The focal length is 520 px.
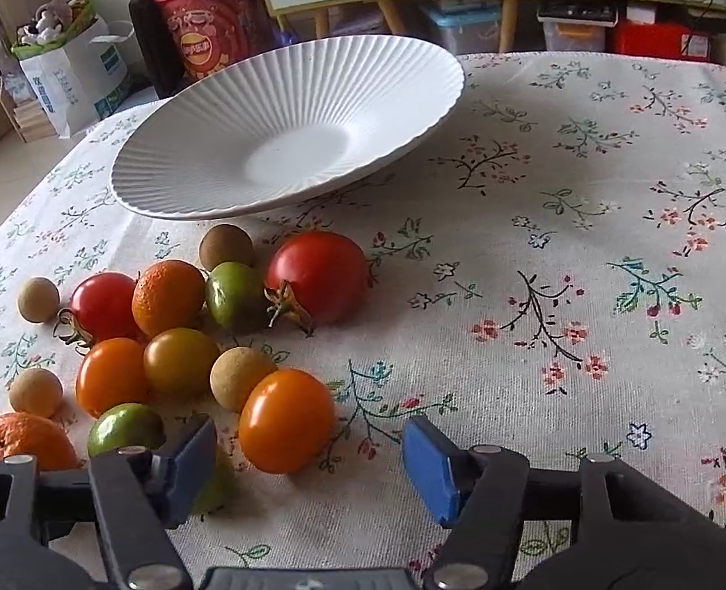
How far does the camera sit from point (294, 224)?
0.860 feet

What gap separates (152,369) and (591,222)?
20.0cm

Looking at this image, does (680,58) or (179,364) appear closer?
(179,364)

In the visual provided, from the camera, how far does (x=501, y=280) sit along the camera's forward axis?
0.206 meters

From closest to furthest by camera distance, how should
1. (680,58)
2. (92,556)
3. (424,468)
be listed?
(424,468), (92,556), (680,58)

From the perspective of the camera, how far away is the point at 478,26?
3.445 ft

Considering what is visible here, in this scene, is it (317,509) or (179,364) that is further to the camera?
(179,364)

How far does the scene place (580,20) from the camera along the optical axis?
941mm

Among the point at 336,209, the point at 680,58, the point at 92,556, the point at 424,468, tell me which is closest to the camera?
the point at 424,468

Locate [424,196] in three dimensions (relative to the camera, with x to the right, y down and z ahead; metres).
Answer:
(0.031, -0.048, 0.251)

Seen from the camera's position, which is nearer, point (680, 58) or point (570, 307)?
point (570, 307)

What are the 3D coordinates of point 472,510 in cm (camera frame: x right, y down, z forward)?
(1.8, 3.3, 7.4)

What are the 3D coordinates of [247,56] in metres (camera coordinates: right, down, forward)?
(-0.297, -0.643, 1.264)

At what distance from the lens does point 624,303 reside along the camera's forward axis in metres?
0.187

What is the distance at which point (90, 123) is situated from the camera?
1.409 meters

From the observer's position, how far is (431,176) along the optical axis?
0.262 metres

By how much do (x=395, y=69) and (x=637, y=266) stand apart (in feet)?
0.634

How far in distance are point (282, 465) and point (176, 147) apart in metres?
0.226

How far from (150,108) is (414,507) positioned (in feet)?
1.436

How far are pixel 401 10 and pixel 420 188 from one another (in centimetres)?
102.7

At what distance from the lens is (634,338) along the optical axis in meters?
0.176

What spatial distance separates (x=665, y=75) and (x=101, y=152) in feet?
1.526

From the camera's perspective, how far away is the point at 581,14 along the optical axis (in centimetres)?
93.7
